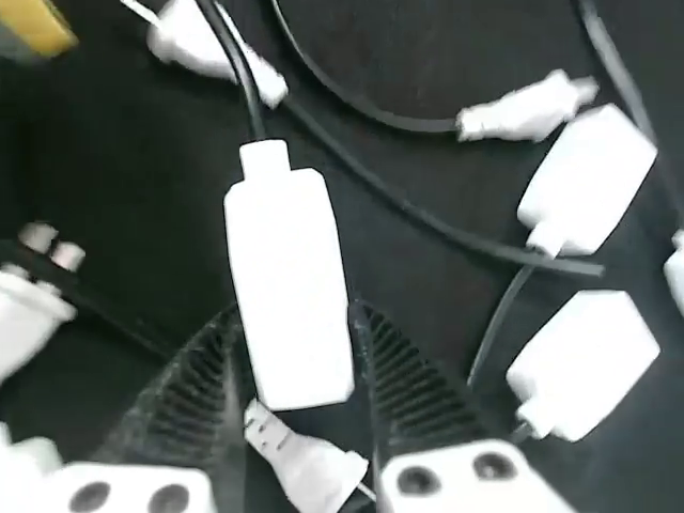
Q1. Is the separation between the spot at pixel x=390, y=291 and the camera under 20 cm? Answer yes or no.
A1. yes

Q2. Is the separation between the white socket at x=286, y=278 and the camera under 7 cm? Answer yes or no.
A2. no

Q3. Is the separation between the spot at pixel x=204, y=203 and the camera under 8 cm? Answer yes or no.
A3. no

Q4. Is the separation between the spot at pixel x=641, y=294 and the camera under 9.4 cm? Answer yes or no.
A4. no

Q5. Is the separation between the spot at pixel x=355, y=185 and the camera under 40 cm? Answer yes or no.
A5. yes

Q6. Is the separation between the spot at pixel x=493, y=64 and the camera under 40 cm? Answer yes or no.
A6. yes

